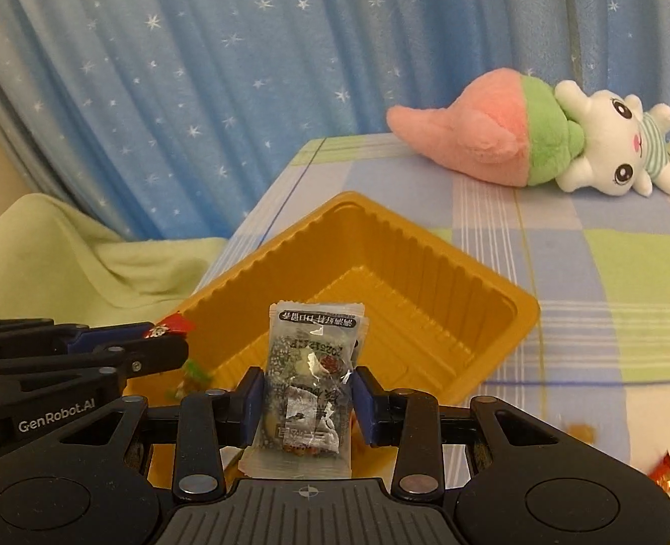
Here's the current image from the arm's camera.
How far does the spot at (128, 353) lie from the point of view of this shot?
14.9 cm
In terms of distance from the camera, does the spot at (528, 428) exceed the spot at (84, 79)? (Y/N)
N
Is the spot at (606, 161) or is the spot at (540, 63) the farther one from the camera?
the spot at (540, 63)
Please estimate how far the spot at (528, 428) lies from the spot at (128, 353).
15.8 cm
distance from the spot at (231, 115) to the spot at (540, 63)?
58.6 cm
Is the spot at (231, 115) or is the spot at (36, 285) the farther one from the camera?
the spot at (36, 285)
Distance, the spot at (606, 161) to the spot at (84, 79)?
104.7 cm
